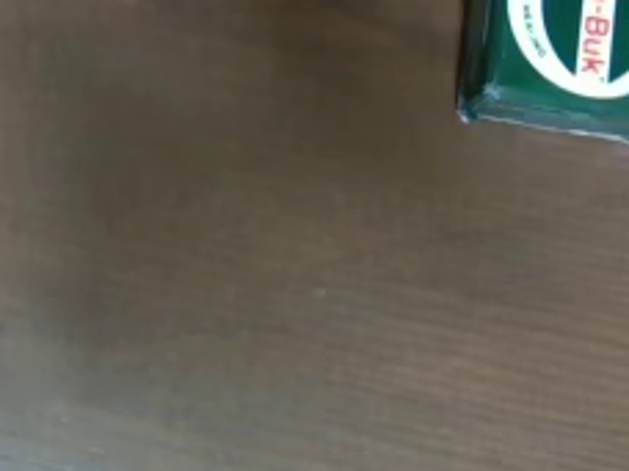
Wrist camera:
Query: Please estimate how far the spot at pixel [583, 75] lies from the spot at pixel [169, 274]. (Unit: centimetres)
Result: That's roughly 13.7cm.
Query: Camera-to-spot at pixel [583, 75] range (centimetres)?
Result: 29.0cm or so.
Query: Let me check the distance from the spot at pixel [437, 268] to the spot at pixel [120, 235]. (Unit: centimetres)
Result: Approximately 10.1cm.
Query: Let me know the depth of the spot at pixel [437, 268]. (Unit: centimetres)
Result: 29.7cm from the camera.
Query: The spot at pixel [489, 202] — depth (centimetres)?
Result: Roughly 30.4cm.
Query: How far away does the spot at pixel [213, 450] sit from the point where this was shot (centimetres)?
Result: Approximately 27.3cm.
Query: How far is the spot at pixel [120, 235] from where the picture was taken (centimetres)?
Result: Roughly 27.9cm.
